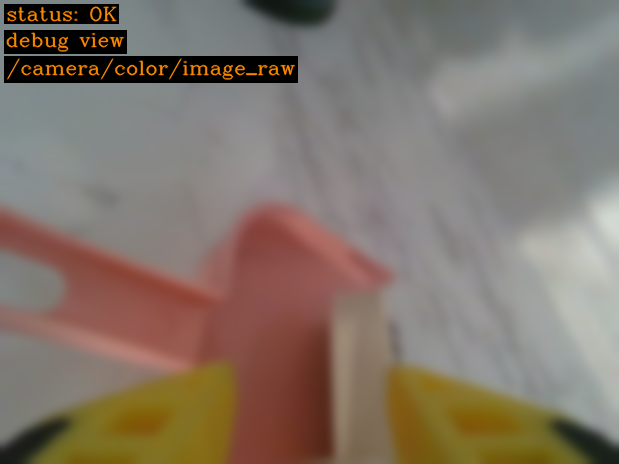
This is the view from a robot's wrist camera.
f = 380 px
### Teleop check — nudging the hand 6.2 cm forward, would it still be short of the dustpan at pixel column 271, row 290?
yes

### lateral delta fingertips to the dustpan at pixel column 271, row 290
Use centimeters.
left: 2.0

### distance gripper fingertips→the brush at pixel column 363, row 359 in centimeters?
6.7

